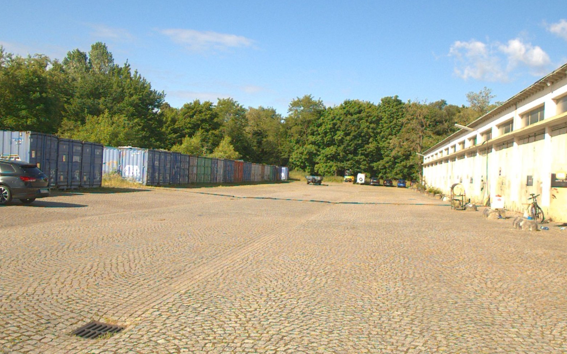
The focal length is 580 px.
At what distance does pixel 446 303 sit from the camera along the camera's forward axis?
293 inches

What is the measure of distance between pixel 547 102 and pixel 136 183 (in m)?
27.7

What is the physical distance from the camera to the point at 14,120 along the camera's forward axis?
60.4 metres

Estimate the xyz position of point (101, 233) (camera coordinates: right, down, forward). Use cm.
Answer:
(-417, 125, 1330)

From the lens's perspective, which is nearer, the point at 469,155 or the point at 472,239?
the point at 472,239

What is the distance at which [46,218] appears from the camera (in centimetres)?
1681

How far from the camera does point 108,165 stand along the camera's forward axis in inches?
1660

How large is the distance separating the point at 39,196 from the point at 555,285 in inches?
642

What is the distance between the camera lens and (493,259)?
462 inches

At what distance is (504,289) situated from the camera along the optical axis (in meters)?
8.44

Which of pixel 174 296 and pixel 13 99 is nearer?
pixel 174 296

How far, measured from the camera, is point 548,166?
966 inches

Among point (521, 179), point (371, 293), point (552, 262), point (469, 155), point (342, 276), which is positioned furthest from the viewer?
point (469, 155)

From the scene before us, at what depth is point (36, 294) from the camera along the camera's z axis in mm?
7046

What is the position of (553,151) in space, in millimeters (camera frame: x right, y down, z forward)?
(11115, -1011, 24259)

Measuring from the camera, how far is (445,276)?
945 centimetres

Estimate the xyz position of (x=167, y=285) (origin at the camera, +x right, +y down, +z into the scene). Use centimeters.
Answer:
(-165, 146, 824)

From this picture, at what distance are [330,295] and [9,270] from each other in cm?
456

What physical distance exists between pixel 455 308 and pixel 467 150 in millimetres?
42605

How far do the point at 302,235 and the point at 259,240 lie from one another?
1.51 m

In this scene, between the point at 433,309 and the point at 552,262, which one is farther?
the point at 552,262

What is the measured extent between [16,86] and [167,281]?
60.3 m

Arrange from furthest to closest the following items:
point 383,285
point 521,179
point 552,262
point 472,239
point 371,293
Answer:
point 521,179 > point 472,239 > point 552,262 > point 383,285 > point 371,293
